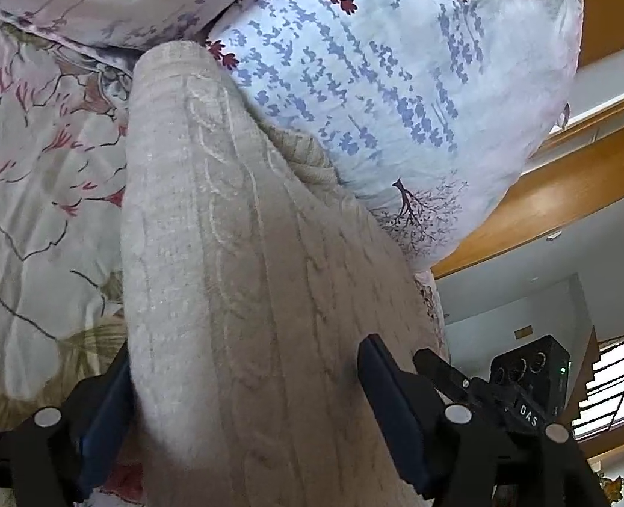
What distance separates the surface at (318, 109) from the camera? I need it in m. 0.187
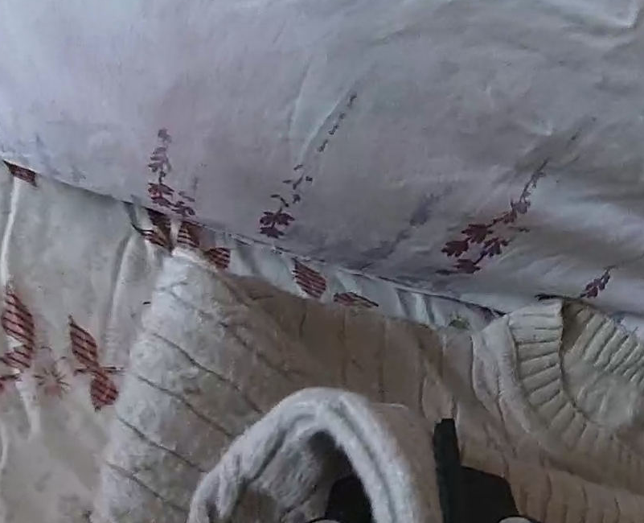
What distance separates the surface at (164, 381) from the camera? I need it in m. 0.113
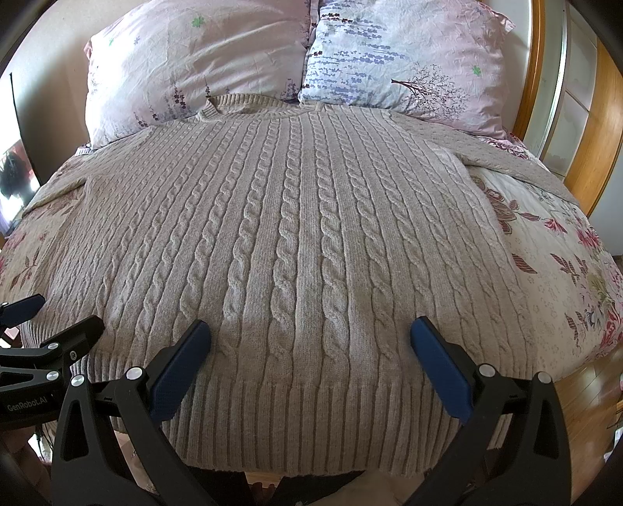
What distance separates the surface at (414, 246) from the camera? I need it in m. 0.141
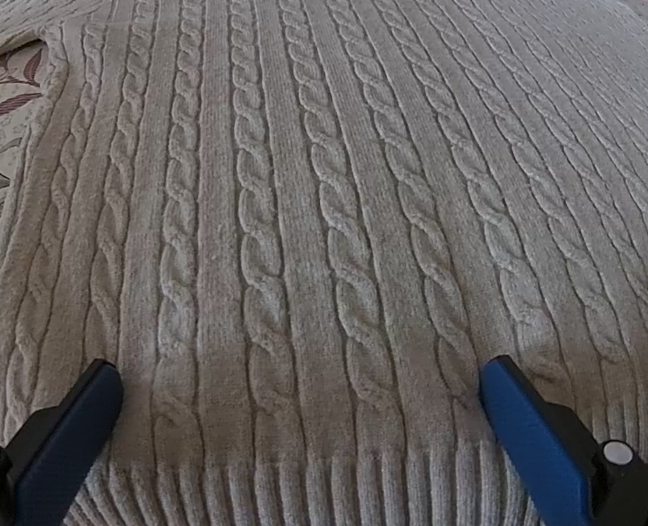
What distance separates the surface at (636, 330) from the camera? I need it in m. 0.116
